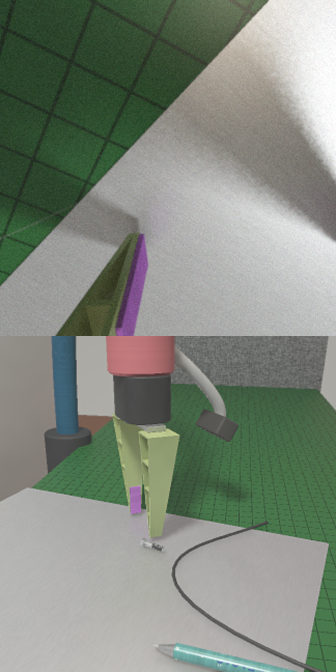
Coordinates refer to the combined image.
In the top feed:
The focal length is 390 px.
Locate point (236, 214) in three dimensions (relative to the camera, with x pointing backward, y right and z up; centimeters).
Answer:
(-12.8, 2.3, -1.5)

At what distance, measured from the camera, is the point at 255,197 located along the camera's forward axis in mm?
124

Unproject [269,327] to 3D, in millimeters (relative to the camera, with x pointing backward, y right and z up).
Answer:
(-156, 41, -65)

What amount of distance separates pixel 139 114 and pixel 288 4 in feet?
0.162

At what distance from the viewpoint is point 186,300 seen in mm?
150

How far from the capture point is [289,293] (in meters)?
0.145

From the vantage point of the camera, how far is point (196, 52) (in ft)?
0.337

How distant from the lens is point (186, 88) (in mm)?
107

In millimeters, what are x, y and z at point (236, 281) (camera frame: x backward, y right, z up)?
(-144, 25, -42)

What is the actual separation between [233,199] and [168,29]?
0.182ft

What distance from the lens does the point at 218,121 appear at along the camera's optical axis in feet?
0.366

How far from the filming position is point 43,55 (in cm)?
10.7

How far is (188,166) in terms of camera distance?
120 mm

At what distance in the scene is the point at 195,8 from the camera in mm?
97

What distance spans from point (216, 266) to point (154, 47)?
79 millimetres
